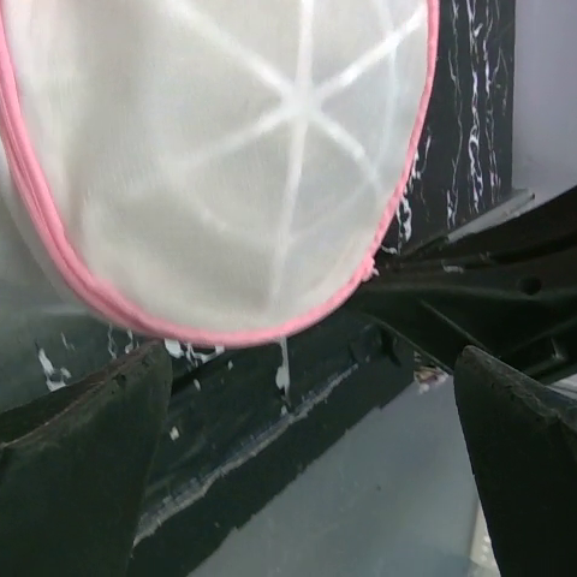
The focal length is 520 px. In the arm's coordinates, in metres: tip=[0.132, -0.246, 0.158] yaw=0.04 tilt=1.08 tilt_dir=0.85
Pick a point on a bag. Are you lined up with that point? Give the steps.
Bag: at (128, 156)
Going straight down, the gripper lands at: (231, 336)
Error right in the picture ≈ -0.039 m
Error up in the picture ≈ 0.054 m
Picture right, in the arm's axes = (cos(yaw), sin(yaw)) = (cos(0.04), sin(0.04)) = (0.999, 0.040)
Picture up, in the arm's axes = (-sin(yaw), cos(yaw)) = (-0.040, 0.999)
Move = error right * picture right + error up * picture up = -0.039 * (0.999, 0.040) + 0.054 * (-0.040, 0.999) = (-0.041, 0.052) m
New position = tip + move = (0.132, -0.246) + (-0.041, 0.052) = (0.091, -0.194) m
Distance to move = sqrt((-0.041)^2 + 0.052^2) = 0.066 m
Lined up (within 0.02 m)? 0.066 >= 0.02, so no
